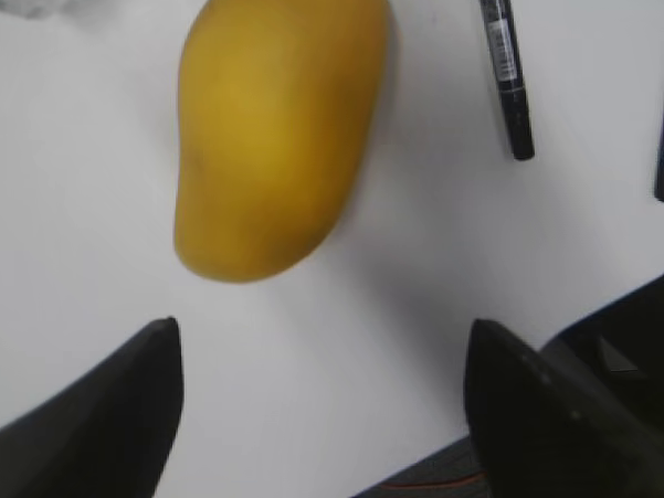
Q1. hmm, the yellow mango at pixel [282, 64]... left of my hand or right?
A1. Left!

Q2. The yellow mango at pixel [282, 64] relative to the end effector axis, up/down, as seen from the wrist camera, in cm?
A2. Target offset 6.0 cm up.

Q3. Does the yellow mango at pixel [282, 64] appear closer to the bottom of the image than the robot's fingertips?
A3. No.

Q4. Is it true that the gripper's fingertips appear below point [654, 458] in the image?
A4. No.

